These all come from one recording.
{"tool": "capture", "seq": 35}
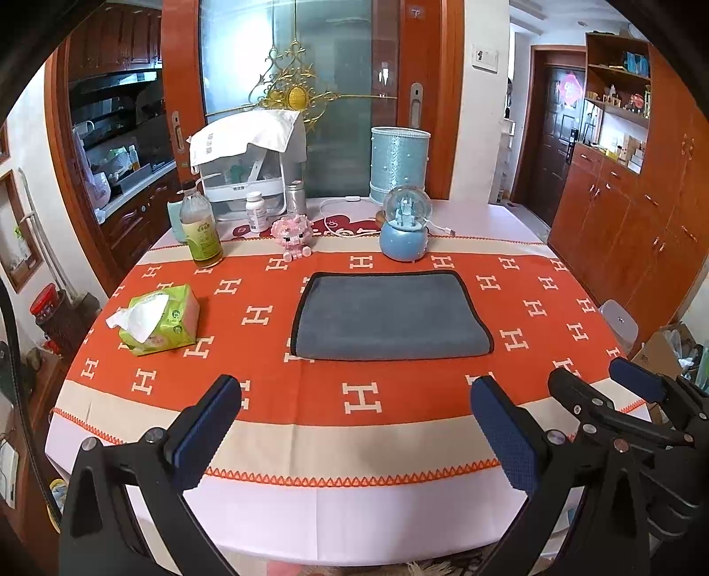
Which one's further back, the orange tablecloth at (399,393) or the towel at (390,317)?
towel
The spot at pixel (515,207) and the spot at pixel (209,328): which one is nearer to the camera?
spot at pixel (209,328)
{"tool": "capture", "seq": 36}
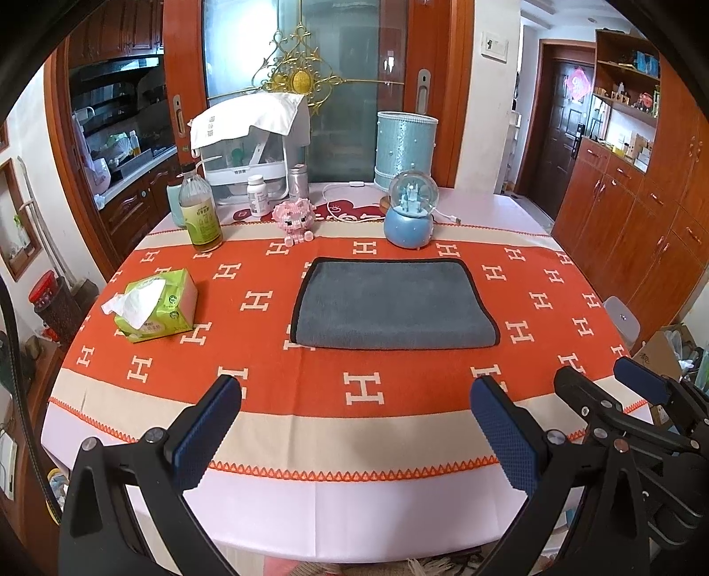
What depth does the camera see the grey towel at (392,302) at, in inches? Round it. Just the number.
16
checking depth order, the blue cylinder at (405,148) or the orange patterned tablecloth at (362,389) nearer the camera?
orange patterned tablecloth
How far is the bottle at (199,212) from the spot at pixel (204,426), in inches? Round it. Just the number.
20
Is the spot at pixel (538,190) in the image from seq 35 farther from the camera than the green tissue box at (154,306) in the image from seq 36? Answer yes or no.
Yes
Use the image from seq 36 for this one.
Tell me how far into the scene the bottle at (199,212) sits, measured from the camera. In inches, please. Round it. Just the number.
18
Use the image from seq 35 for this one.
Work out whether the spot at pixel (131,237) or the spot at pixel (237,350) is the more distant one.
spot at pixel (131,237)
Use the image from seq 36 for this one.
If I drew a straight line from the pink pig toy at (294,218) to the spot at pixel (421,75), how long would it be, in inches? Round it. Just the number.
23
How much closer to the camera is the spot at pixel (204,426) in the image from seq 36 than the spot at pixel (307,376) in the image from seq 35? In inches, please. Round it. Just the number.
11
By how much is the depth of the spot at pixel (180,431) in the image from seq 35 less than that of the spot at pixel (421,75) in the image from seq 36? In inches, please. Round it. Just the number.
20
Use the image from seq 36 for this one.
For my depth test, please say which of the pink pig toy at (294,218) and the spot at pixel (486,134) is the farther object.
spot at pixel (486,134)
